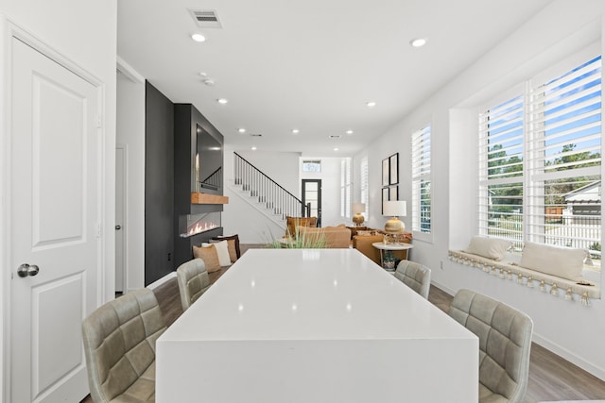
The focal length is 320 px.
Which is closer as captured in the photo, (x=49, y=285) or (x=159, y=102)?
(x=49, y=285)

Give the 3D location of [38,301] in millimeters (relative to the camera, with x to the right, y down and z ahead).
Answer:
(-1368, 519, 1642)

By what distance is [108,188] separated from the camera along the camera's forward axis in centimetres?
219

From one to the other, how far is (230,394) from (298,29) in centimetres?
300

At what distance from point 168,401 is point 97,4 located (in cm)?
249

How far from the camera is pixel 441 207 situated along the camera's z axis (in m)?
4.36

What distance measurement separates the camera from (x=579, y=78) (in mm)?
2588

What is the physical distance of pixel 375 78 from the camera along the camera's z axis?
407cm

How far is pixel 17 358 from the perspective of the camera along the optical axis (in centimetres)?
152

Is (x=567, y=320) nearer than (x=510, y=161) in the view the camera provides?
Yes

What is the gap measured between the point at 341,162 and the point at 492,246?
919 centimetres

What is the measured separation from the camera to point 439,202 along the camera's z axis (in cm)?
445

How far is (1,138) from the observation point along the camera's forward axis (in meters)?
1.44

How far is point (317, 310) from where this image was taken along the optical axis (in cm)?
95

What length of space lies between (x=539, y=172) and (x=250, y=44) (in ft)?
10.1

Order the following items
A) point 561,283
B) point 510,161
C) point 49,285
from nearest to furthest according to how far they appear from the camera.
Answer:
point 49,285
point 561,283
point 510,161

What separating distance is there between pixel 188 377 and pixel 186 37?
3198mm

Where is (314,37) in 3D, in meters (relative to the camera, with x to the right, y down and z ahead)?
(0.11, -1.58, 3.05)

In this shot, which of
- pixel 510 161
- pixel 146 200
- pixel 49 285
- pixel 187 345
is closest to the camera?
pixel 187 345

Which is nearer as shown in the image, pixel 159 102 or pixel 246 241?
pixel 159 102

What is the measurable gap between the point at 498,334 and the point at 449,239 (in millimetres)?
3235

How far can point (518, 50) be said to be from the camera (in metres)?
2.91

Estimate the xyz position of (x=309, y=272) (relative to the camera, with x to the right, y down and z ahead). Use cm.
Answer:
(3, 33, 149)
